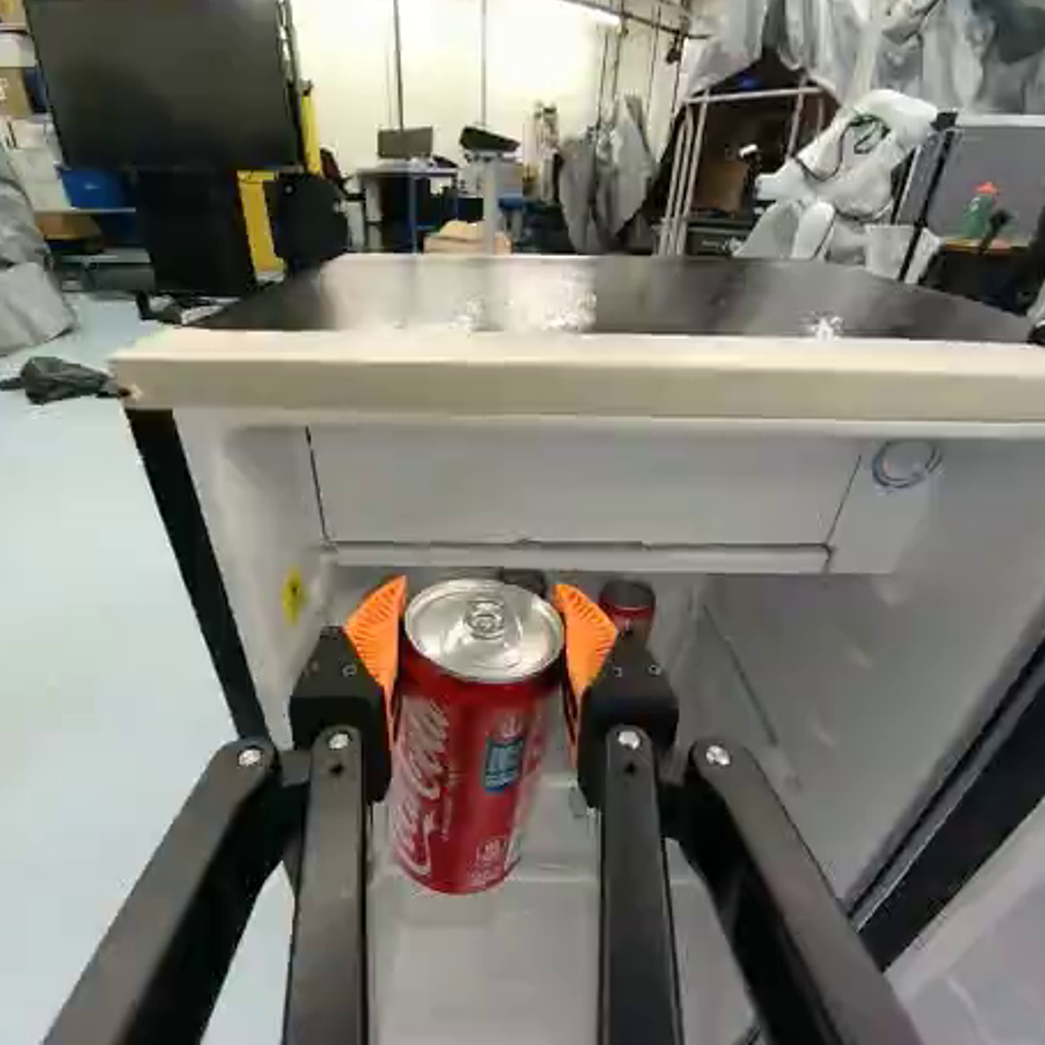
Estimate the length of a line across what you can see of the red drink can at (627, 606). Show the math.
Physical size ~ 5.7 cm
Endpoints: (598, 597), (653, 615)
Size in pixels = sqrt((653 - 598)**2 + (615 - 597)**2) = 58 px
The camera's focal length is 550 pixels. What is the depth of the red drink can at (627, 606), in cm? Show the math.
Distance from the camera = focal length * physical size / size in pixels = 550 * 5.7 / 58 = 54.1 cm
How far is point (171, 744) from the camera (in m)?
0.966
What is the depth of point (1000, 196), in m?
2.446
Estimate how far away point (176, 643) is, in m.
1.182
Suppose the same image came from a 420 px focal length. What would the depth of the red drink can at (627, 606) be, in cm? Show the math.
Distance from the camera = focal length * physical size / size in pixels = 420 * 5.7 / 58 = 41.3 cm
